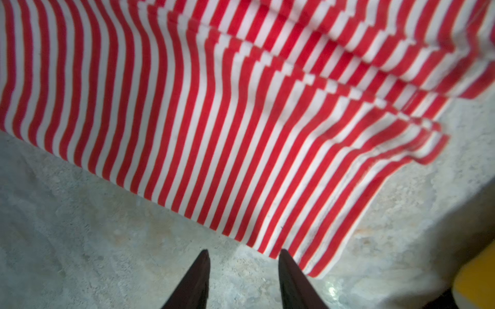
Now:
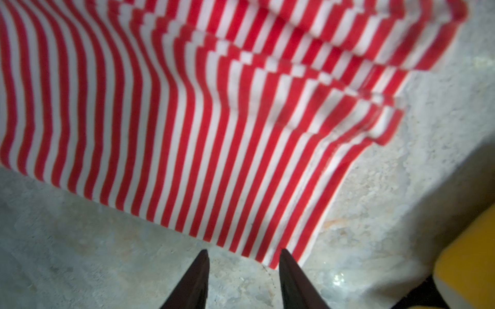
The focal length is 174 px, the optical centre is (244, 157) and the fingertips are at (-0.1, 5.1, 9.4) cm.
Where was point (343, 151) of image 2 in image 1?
[379, 166]
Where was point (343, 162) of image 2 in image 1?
[378, 176]
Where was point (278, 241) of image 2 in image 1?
[308, 245]
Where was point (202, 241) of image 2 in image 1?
[231, 240]
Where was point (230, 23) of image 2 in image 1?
[285, 43]
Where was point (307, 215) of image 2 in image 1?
[338, 223]
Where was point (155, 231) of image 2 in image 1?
[187, 226]
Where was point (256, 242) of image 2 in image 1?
[284, 245]
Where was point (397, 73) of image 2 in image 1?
[438, 98]
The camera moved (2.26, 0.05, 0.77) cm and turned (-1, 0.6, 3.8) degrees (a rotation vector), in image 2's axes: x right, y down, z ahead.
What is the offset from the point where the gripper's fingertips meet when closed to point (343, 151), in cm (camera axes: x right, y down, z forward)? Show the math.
In image 1: (379, 166)
Lens distortion: small
With the camera's turn undone = (379, 166) rotated by (1, -0.6, -3.8) degrees = (376, 154)
Disparity in x = 376 - 343 = 33 px
Pixels from centre = 376 - 244 = 132 px
Depth = (focal length * move right - pixels from centre * move ahead) / disparity = (174 * 2.26 - 132 * 0.77) / 33 = (393.24 - 101.64) / 33 = 291.6 / 33 = 8.8 cm
Right of the camera = (x - centre x) * depth / focal length = (343 - 244) * 8.8 / 174 = 5.0 cm
Down from the camera = (y - centre y) * depth / focal length = (151 - 157) * 8.8 / 174 = -0.3 cm
From the fingertips = (right, down, depth) - fingertips = (5.0, -0.3, 8.8) - (-0.1, 5.1, 9.4) = (5.1, -5.4, -0.6) cm
Between the fingers? no
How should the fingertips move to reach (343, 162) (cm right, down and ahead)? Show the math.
In image 1: (378, 176)
Lens distortion: small
With the camera's turn undone = (378, 176) rotated by (1, -0.6, -3.8) degrees = (376, 164)
Disparity in x = 376 - 343 = 33 px
Pixels from centre = 376 - 244 = 132 px
Depth = (focal length * move right - pixels from centre * move ahead) / disparity = (174 * 2.26 - 132 * 0.77) / 33 = (393.24 - 101.64) / 33 = 291.6 / 33 = 8.8 cm
Right of the camera = (x - centre x) * depth / focal length = (343 - 244) * 8.8 / 174 = 5.0 cm
Down from the camera = (y - centre y) * depth / focal length = (162 - 157) * 8.8 / 174 = 0.3 cm
From the fingertips = (right, down, depth) - fingertips = (5.0, 0.3, 8.8) - (-0.1, 5.1, 9.4) = (5.1, -4.8, -0.6) cm
Between the fingers? no
